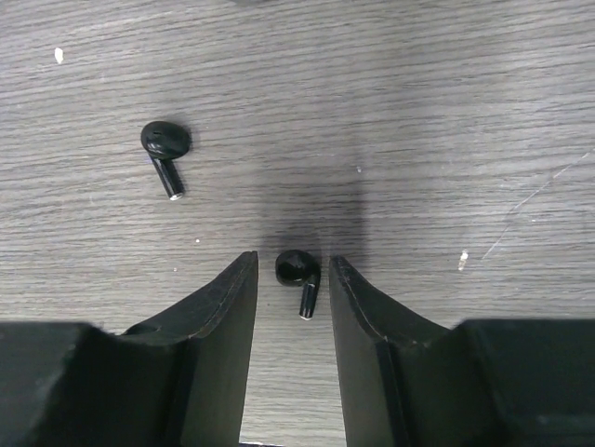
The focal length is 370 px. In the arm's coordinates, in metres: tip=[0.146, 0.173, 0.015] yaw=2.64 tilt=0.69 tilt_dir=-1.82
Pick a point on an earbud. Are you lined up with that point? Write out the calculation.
Earbud: pixel (165, 140)
Spot straight below the gripper: (292, 266)
Offset right in the picture ≈ -0.048 m
Offset up in the picture ≈ 0.051 m
Picture right, in the arm's axes = (cos(yaw), sin(yaw)) = (cos(2.64), sin(2.64)) = (-0.877, 0.481)
Picture up, in the arm's axes = (-sin(yaw), cos(yaw)) = (-0.481, -0.877)
Move = offset right * picture right + offset up * picture up = -0.048 * (-0.877, 0.481) + 0.051 * (-0.481, -0.877) = (0.018, -0.068) m
Goal = tip + move = (0.146, 0.173) + (0.018, -0.068) = (0.164, 0.105) m
Distance to move = sqrt(0.018^2 + (-0.068)^2) = 0.070 m
Lined up (within 0.02 m)? 0.070 >= 0.02, so no
